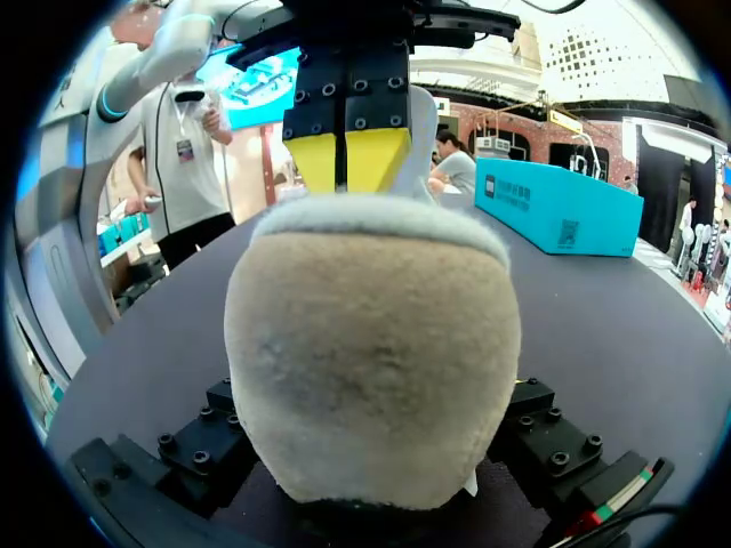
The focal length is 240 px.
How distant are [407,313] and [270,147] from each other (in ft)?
16.660

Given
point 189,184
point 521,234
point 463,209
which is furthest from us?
point 189,184

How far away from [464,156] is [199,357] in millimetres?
2078

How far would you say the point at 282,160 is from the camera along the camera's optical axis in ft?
13.214

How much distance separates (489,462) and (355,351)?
0.111m

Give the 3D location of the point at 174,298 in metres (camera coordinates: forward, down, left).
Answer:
(0.235, 0.024, 0.280)

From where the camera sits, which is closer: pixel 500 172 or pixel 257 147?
pixel 500 172

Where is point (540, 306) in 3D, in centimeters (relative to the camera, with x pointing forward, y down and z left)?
(20.4, 2.6, -16.1)

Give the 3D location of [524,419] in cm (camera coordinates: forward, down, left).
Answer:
(5.6, 4.4, -4.5)

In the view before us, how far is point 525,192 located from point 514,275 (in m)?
0.210

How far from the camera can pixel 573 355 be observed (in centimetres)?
14.1

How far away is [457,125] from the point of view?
5189 mm

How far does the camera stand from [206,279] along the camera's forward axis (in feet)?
0.916

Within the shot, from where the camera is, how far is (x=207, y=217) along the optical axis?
2.404ft

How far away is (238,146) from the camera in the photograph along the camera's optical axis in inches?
122.66

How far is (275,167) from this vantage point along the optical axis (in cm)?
404.5

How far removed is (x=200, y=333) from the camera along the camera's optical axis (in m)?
0.180

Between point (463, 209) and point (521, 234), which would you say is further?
point (463, 209)

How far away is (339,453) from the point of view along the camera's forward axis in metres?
0.040

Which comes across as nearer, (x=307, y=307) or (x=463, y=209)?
(x=307, y=307)

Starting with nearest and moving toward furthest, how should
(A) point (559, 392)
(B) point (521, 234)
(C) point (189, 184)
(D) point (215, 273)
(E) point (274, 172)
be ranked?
(A) point (559, 392) → (D) point (215, 273) → (B) point (521, 234) → (C) point (189, 184) → (E) point (274, 172)

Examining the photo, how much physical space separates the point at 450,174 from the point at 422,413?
2088 millimetres

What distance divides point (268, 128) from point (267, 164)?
0.778 meters
